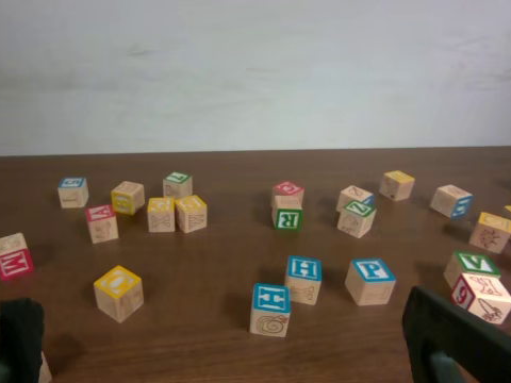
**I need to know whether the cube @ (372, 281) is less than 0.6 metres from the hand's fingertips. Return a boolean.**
True

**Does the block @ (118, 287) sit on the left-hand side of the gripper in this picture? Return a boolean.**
True

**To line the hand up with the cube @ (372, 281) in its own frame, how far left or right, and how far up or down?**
Right 0.144 metres, down 0.136 metres

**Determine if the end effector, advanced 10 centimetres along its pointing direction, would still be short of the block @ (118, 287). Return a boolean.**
True

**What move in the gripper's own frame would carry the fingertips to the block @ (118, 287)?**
Left 0.080 metres, down 0.132 metres, forward 0.159 metres

